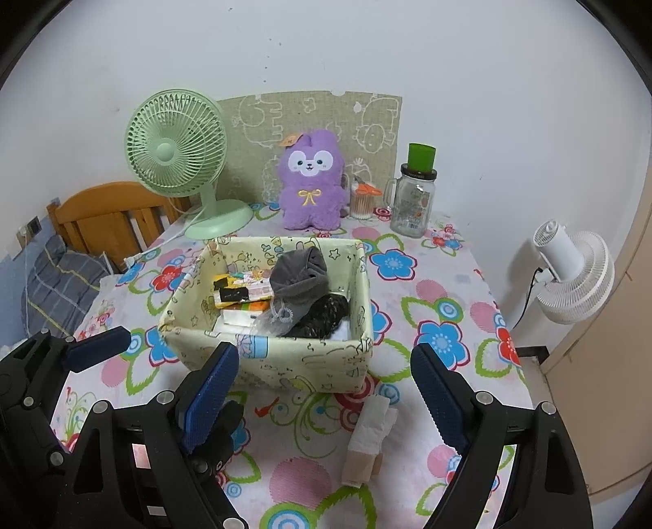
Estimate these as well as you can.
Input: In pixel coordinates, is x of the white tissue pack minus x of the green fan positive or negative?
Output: positive
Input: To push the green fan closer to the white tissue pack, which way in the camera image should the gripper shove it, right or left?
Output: right
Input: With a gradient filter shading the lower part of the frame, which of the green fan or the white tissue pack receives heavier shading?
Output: the white tissue pack
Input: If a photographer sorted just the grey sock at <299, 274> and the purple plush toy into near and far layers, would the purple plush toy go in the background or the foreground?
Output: the background
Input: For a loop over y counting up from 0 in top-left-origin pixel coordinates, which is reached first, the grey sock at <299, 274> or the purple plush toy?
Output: the purple plush toy
